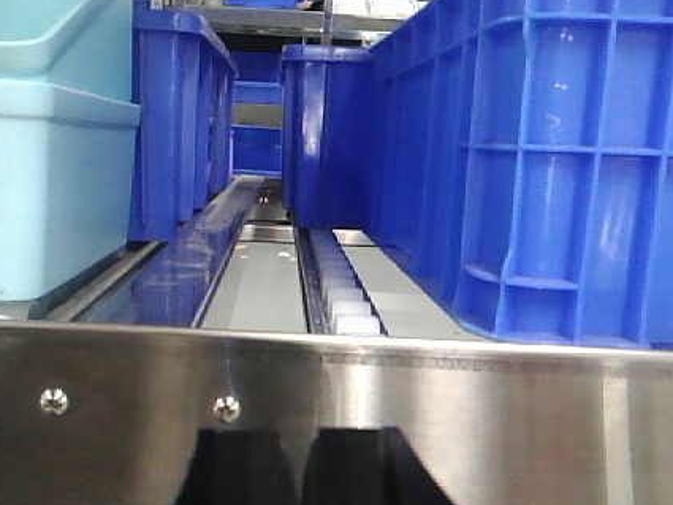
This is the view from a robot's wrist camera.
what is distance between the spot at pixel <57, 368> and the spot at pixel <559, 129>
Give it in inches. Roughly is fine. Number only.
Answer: 8
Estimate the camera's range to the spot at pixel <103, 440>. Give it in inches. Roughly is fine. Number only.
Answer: 10
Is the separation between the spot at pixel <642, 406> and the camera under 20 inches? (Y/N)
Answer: Y
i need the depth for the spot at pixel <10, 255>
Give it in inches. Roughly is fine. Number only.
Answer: 14
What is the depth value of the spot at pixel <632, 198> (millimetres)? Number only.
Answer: 324
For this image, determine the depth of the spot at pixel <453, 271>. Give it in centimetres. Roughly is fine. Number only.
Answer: 39
